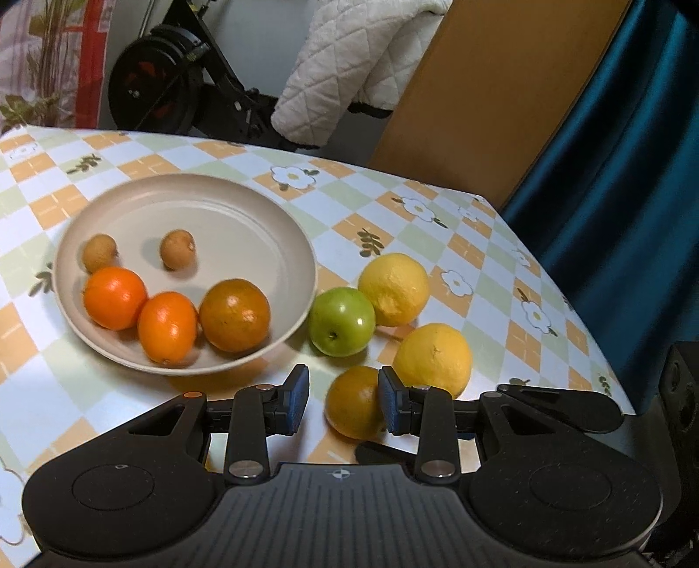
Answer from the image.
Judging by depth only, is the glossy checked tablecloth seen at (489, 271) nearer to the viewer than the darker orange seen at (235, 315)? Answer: No.
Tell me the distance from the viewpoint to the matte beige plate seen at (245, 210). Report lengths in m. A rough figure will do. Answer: 0.28
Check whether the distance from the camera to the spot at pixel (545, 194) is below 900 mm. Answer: Yes.
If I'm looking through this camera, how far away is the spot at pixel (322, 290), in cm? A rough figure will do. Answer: 27
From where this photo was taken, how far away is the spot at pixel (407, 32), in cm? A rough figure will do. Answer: 58
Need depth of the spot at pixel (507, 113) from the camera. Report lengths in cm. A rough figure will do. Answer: 52
